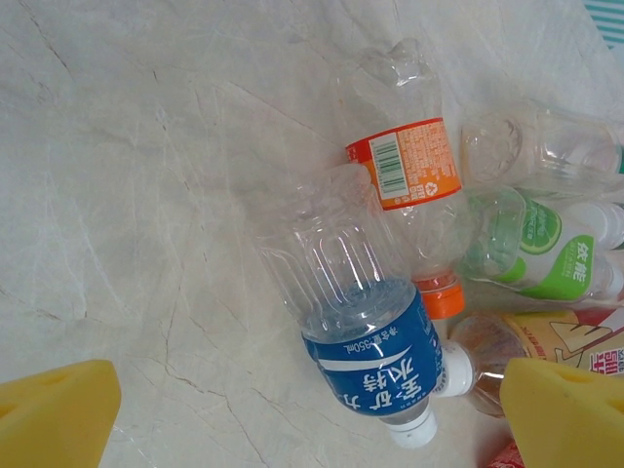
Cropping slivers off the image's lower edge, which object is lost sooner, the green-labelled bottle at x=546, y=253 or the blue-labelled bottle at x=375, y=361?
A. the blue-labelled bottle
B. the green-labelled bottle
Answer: A
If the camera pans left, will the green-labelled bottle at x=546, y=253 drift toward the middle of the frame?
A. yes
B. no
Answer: B
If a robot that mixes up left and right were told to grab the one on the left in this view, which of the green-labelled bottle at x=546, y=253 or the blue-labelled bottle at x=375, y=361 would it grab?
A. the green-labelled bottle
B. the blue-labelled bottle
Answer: A
